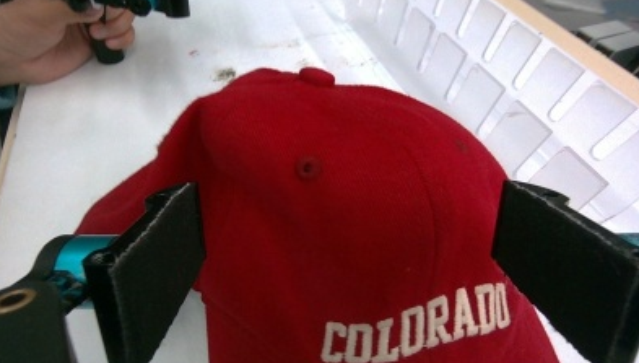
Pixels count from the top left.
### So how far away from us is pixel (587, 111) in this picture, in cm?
23.2 cm.

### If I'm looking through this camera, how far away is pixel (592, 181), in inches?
6.8 in.

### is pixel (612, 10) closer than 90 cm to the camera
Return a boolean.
False

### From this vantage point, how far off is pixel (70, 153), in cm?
25.6 cm.

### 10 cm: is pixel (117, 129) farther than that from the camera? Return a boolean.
True

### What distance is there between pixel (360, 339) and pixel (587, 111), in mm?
226 mm.

